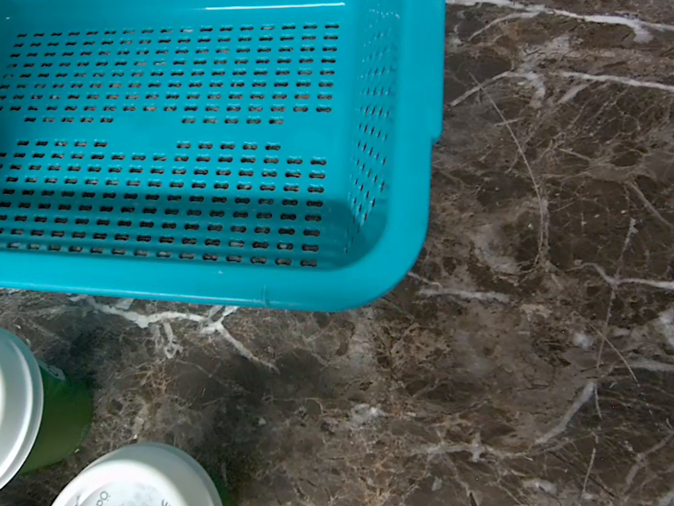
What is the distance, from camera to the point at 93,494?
0.522 feet

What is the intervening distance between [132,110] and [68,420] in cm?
19.8

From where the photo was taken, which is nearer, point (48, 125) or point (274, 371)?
point (274, 371)

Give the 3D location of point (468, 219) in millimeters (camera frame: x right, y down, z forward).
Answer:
(75, -17, 271)

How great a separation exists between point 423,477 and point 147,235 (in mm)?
206

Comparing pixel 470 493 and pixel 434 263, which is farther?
pixel 434 263

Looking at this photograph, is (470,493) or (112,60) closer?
(470,493)

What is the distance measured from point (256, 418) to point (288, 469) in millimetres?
30

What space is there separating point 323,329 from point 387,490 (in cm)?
8.4

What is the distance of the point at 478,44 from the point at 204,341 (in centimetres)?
25.0

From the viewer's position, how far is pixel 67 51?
0.326m

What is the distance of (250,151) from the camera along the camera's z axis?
0.289 meters

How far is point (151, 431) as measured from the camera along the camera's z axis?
23.7 cm

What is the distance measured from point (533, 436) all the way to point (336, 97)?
217mm

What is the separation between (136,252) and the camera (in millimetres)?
273

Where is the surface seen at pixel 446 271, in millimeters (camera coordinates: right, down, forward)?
(61, 11, 261)

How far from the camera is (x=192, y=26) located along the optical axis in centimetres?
32.7

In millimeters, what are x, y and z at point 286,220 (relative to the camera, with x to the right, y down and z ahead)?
(-32, -18, 272)

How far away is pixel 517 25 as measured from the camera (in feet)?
1.032

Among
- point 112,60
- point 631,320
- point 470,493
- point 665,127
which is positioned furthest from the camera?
point 112,60

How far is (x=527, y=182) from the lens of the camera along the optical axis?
27.7 centimetres

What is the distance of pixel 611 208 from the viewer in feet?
0.884

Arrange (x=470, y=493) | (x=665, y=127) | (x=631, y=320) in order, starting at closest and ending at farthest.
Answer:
(x=470, y=493), (x=631, y=320), (x=665, y=127)
